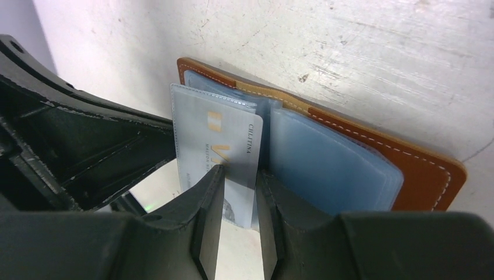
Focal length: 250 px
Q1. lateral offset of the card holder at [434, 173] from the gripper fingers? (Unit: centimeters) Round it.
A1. right by 7 centimeters

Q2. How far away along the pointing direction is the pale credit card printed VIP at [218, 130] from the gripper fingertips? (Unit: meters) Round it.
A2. about 0.01 meters

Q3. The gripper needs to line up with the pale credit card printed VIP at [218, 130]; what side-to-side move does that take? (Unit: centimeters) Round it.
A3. left by 1 centimeter

